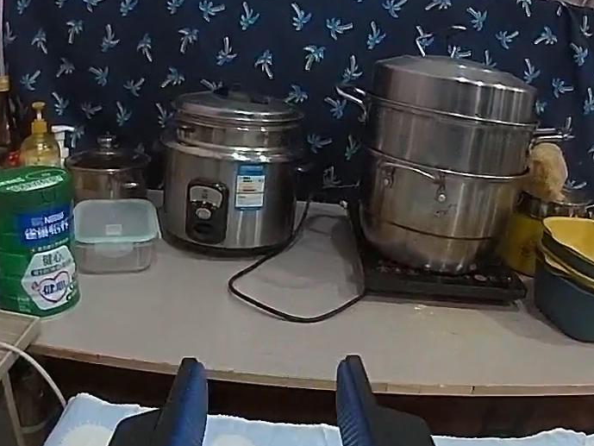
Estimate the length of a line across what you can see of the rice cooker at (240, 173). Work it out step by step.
Real span ≈ 22.5 cm
Endpoints: (164, 167), (295, 178)
Span in pixels = √((295 − 164)² + (178 − 167)²) = 131 px
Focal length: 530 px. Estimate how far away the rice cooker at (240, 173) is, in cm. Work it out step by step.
Depth = focal length × real span / span in pixels = 530 × 22.5 / 131 = 91.0 cm
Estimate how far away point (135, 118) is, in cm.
115.0
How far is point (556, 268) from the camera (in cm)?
73.8
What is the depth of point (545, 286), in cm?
77.3
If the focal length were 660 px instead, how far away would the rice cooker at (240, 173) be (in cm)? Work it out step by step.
Depth = focal length × real span / span in pixels = 660 × 22.5 / 131 = 113.4 cm
